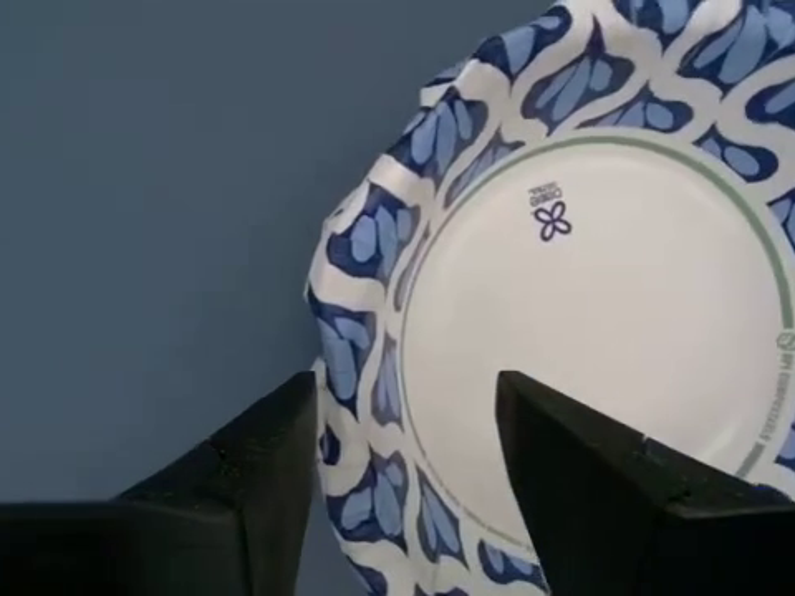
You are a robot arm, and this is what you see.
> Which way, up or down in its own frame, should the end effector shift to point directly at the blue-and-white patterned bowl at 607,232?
Up
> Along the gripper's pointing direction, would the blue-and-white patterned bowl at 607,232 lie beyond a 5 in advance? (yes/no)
No
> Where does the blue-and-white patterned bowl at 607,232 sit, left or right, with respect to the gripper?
right
